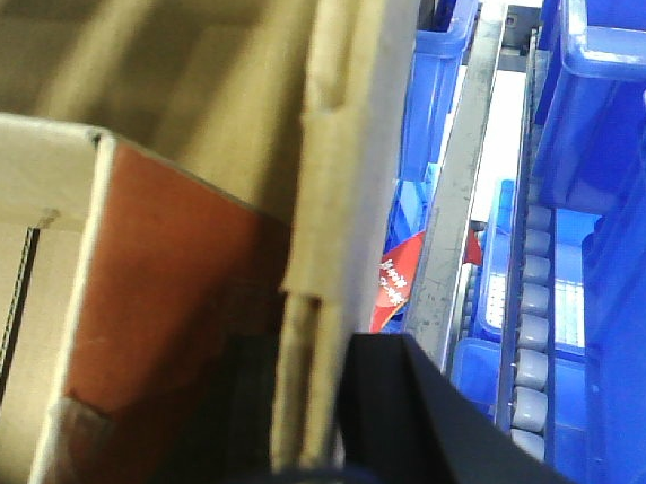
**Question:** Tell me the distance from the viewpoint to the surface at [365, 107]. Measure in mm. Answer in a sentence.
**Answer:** The camera sees the surface at [365, 107] at a depth of 82 millimeters.

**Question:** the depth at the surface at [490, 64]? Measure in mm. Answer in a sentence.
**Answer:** In camera coordinates, the surface at [490, 64] has a depth of 706 millimeters.

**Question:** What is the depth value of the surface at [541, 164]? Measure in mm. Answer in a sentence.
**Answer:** From where the picture was taken, the surface at [541, 164] is about 574 millimeters away.

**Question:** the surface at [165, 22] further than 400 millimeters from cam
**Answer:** No.

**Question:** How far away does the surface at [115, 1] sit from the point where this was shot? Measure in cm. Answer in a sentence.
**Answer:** Relative to the camera, the surface at [115, 1] sits at a depth of 30.0 centimeters.

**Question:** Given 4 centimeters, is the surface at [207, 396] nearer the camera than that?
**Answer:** No.

